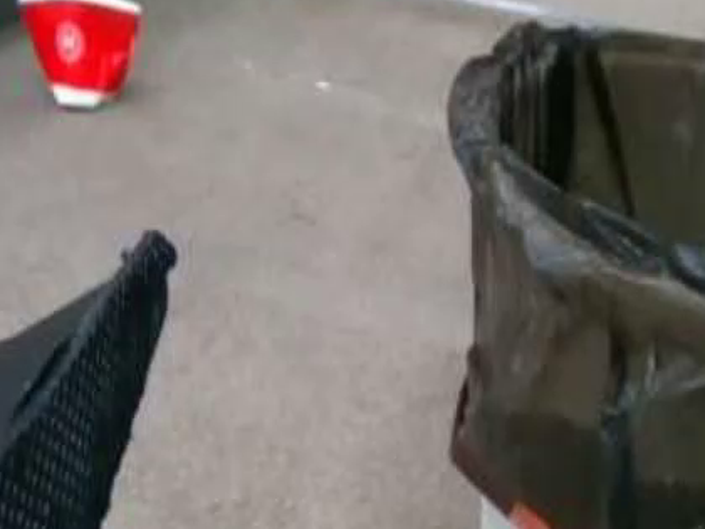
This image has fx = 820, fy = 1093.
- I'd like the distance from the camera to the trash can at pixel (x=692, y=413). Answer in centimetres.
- It's about 32.6cm away.
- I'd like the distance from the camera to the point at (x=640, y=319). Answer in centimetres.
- It's about 31.2cm away.
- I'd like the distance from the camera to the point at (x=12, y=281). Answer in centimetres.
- It's about 79.8cm away.
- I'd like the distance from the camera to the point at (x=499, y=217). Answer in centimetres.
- It's about 36.4cm away.
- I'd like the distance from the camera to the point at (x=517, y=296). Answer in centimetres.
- It's about 36.6cm away.
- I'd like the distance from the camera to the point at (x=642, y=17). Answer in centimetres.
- It's about 141.3cm away.
